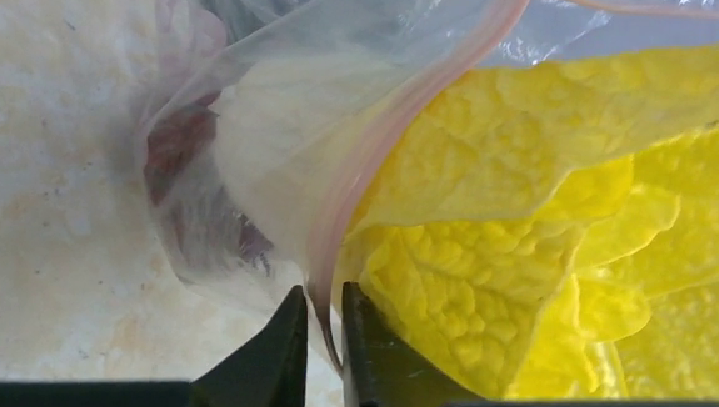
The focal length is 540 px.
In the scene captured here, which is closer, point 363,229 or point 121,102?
point 363,229

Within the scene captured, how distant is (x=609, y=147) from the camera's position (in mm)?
114

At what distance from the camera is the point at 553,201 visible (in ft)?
0.406

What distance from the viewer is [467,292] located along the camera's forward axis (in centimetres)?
12.4

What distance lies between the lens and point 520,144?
0.118m

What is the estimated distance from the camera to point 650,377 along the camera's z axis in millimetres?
160

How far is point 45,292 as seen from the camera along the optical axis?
0.871 ft

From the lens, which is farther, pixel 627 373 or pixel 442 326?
pixel 627 373

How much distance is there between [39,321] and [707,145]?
28.5cm

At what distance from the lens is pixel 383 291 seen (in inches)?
5.21

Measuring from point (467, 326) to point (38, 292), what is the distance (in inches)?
9.24

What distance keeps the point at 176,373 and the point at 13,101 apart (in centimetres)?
18.1

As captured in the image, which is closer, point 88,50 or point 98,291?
point 98,291

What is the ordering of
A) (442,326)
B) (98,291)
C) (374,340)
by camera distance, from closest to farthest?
(374,340) → (442,326) → (98,291)

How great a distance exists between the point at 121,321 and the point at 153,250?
0.050 m

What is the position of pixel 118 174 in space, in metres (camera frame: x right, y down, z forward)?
(-0.146, -0.018, 0.319)

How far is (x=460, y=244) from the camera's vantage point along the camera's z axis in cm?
12.7

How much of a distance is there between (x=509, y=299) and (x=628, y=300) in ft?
0.175

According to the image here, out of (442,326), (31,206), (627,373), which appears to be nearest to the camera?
(442,326)

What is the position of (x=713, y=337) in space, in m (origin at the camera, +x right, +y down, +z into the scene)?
(0.106, 0.041, 0.166)

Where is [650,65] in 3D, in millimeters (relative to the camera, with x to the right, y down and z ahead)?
(62, -29, 120)

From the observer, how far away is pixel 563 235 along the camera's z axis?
12.1cm

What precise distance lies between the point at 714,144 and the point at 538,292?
64mm
